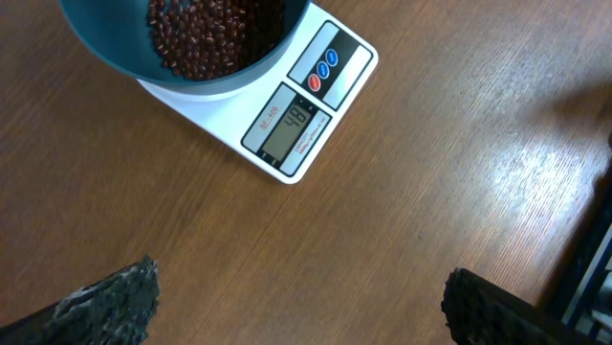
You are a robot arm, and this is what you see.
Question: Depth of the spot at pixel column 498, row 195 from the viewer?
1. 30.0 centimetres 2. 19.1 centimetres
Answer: 1

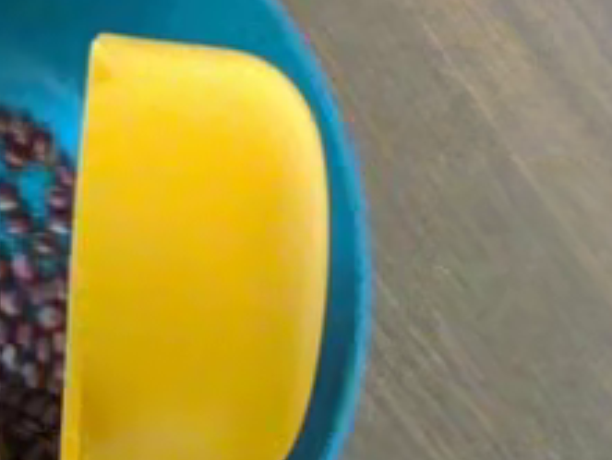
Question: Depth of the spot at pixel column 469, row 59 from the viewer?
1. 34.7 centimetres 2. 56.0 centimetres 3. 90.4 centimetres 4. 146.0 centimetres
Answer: 1

